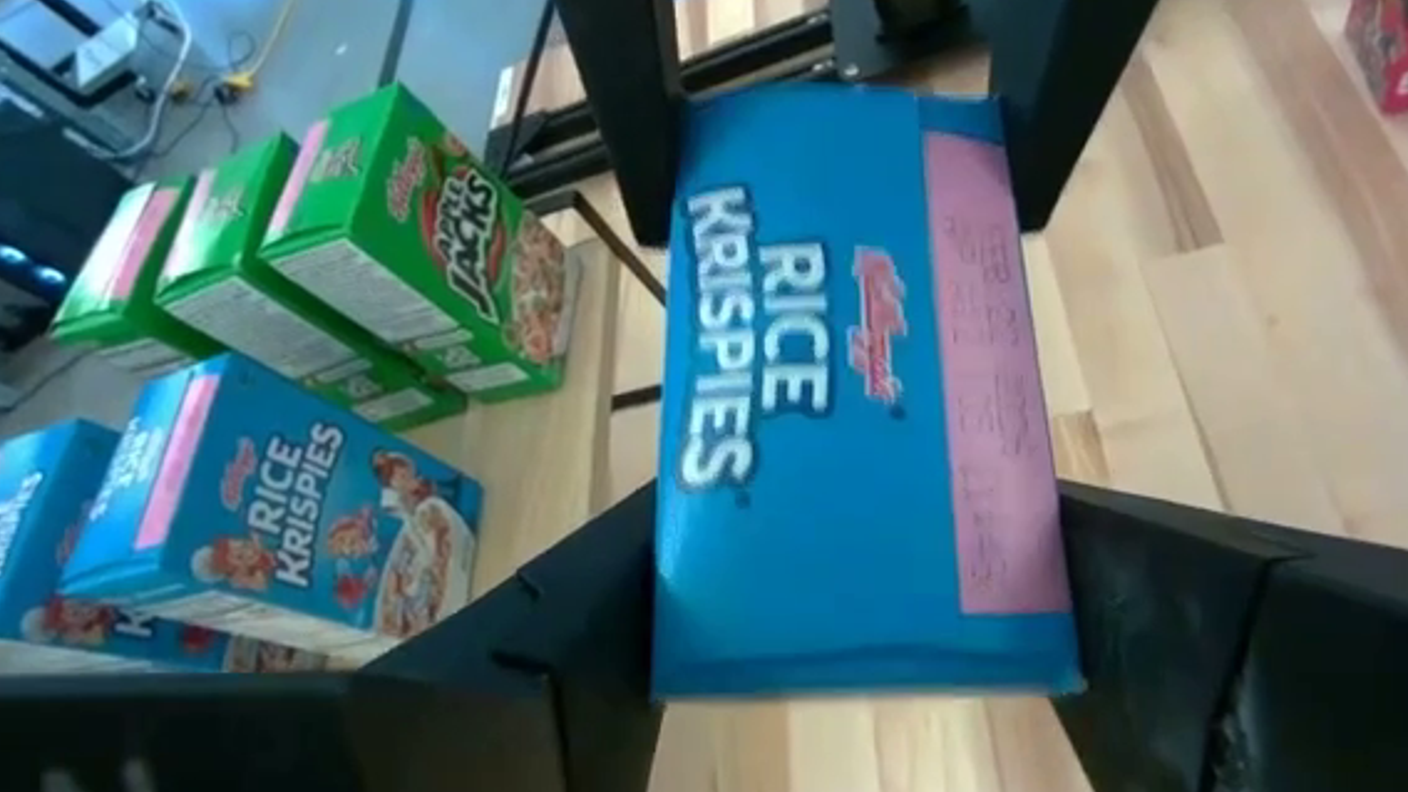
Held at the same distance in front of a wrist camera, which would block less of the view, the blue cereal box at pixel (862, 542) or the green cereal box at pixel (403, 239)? The blue cereal box
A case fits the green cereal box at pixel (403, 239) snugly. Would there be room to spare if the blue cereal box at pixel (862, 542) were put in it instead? Yes
